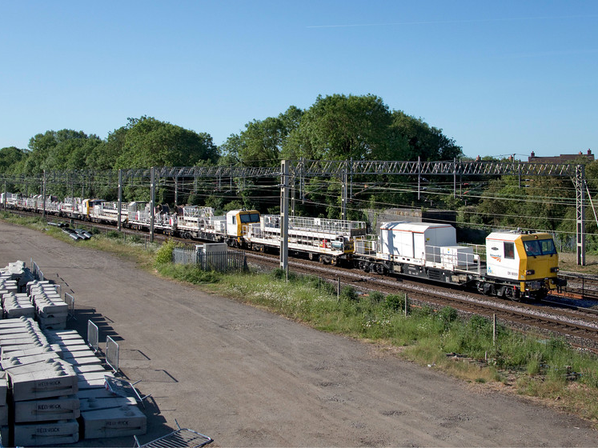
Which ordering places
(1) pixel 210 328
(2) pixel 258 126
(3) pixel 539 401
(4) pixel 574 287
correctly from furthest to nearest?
(2) pixel 258 126, (4) pixel 574 287, (1) pixel 210 328, (3) pixel 539 401

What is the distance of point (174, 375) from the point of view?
12.8 metres

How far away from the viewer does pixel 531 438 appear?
31.2 feet

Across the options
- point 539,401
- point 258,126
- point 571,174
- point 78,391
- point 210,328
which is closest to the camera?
point 78,391

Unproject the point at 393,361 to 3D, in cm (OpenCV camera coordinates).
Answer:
(258, 376, 1408)

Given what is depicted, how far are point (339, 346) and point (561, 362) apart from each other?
237 inches

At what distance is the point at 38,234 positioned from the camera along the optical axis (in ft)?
166

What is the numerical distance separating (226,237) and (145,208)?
17.2m

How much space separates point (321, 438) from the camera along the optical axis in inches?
371

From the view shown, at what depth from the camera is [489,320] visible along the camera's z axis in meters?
17.4

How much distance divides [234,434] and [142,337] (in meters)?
7.61

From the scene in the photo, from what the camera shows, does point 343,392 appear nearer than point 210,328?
Yes

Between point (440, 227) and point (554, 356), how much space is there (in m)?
12.7

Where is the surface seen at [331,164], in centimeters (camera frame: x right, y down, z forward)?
(299, -544, 4696)

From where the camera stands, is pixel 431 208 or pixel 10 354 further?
pixel 431 208

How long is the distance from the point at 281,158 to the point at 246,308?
43702mm

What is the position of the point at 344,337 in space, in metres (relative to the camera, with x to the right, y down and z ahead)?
(1.46, 3.63, 16.51)

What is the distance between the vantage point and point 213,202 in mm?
66588

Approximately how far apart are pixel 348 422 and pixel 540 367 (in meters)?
6.35

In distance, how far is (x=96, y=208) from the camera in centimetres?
6334

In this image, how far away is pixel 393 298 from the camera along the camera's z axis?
63.1 feet

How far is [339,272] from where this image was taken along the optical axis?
98.5 feet
